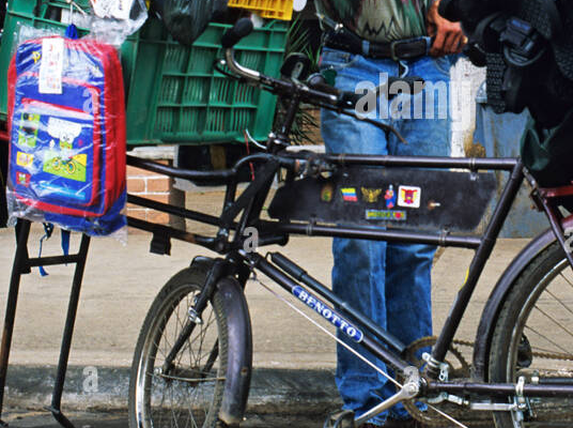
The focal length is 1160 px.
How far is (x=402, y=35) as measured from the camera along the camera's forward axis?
3797 mm

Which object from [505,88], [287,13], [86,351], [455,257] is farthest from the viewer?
[455,257]

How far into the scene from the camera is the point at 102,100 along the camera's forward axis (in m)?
3.01

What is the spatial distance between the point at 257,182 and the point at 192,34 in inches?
21.3

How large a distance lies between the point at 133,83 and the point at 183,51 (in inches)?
7.1

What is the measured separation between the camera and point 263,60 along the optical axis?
11.2 ft

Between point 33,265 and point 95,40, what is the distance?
39.5 inches

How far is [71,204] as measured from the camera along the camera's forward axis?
10.3ft

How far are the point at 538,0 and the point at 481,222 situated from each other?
2.09ft

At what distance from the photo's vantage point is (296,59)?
3345 mm

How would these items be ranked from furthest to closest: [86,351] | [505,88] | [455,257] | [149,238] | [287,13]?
[149,238] → [455,257] → [86,351] → [287,13] → [505,88]

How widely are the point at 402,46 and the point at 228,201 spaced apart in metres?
0.79

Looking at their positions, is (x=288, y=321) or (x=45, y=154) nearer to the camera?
(x=45, y=154)

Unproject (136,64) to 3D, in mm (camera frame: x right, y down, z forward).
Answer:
(-395, -396, 3121)

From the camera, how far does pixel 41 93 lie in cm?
313

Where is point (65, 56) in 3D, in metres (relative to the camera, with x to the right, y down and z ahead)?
(-0.56, -0.41, 3.04)

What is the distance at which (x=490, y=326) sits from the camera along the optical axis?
115 inches

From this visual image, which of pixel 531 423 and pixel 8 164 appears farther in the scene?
pixel 8 164

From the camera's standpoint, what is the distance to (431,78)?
3.80 m

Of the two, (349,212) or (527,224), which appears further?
(527,224)

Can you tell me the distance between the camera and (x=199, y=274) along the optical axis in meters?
3.45

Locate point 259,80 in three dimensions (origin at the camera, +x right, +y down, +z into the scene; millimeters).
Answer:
(-75, -368, 3223)

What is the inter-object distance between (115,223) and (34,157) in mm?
281
